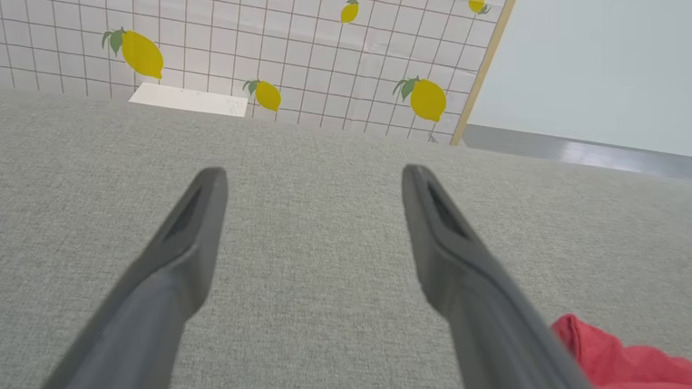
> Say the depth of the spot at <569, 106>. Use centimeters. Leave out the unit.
118
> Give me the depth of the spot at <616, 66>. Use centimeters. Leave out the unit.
112
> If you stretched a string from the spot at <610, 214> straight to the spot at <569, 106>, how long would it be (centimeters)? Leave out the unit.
90
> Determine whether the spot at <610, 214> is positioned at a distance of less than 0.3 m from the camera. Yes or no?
No
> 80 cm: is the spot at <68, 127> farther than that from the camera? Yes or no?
No
